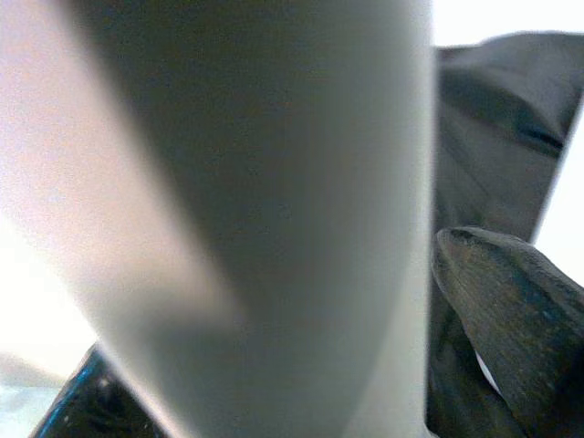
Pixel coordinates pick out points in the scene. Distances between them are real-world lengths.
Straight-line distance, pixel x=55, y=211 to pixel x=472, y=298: one hundred fifteen millimetres.
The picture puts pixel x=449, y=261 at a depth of eighty-seven millimetres.
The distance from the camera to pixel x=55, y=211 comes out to one hundred nine millimetres.
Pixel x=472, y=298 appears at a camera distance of seventy-eight millimetres.
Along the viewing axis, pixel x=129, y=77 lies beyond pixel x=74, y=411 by sixty-five millimetres.
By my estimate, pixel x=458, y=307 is eighty-two millimetres from the camera.
